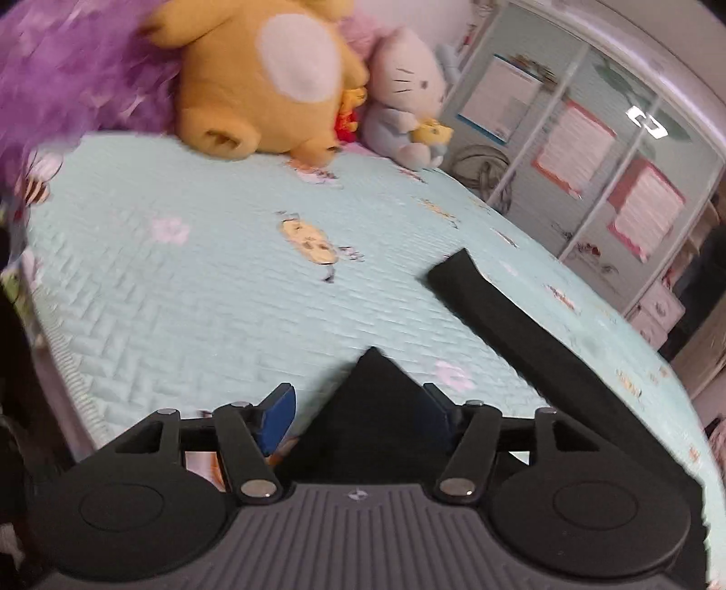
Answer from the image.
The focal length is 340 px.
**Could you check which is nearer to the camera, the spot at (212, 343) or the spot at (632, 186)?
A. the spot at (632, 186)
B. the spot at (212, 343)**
B. the spot at (212, 343)

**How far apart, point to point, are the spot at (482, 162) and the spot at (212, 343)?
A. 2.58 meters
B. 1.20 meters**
A. 2.58 meters

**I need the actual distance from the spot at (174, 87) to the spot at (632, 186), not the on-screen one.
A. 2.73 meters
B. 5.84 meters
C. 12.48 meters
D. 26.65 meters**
A. 2.73 meters

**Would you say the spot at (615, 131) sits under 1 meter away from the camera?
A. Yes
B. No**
B. No

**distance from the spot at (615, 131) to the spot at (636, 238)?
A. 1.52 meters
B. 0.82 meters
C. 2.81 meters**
B. 0.82 meters

